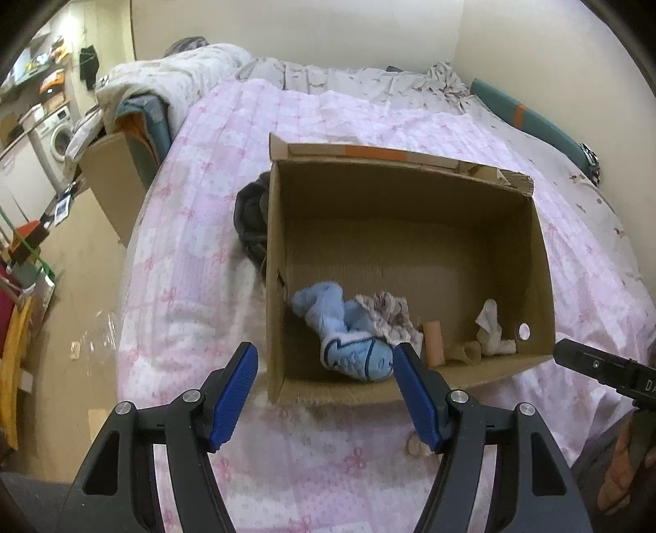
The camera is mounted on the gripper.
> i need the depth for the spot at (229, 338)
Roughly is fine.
About 25 cm
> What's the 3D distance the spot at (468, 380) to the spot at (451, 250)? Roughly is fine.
About 17 cm
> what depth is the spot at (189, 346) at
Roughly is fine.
About 23 cm
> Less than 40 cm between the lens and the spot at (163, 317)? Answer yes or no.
Yes
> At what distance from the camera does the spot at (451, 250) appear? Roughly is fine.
About 29 cm
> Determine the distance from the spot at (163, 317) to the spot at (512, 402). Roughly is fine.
About 41 cm
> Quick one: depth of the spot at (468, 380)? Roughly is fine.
About 17 cm
